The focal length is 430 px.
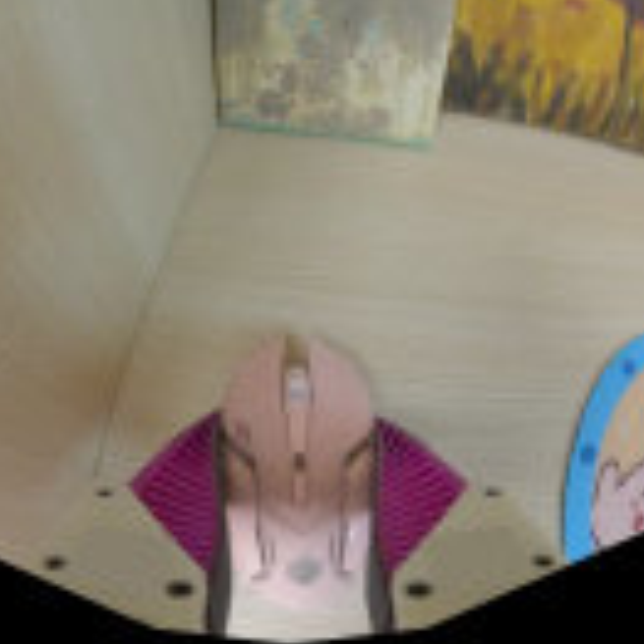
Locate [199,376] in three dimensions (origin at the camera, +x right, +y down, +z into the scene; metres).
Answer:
(-0.063, 0.029, 0.217)

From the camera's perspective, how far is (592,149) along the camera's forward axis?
306mm

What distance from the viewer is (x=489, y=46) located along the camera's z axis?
26.2 cm

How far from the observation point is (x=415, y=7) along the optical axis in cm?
21.6

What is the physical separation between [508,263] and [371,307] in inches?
3.77

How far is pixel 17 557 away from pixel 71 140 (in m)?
0.174

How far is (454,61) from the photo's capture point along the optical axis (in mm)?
278

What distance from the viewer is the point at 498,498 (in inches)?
4.04

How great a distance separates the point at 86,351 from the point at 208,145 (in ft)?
0.612

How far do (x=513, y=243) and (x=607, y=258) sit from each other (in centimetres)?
8.0

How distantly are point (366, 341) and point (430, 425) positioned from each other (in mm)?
56

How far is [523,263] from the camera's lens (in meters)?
0.252

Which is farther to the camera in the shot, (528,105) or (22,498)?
(528,105)

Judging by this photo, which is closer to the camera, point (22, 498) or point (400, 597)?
point (400, 597)

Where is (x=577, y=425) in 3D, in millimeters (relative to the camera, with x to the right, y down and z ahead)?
(142, 63, 204)

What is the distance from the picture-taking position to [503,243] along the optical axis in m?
0.259

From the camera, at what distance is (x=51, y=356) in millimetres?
147

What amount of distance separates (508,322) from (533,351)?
0.91 inches

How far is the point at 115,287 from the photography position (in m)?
0.194

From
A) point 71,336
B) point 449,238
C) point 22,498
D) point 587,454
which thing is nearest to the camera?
point 22,498

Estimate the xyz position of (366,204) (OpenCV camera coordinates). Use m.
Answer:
(0.029, -0.076, 0.272)

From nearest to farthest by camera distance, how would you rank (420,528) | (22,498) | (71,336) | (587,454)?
(420,528)
(22,498)
(71,336)
(587,454)

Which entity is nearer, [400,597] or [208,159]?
[400,597]
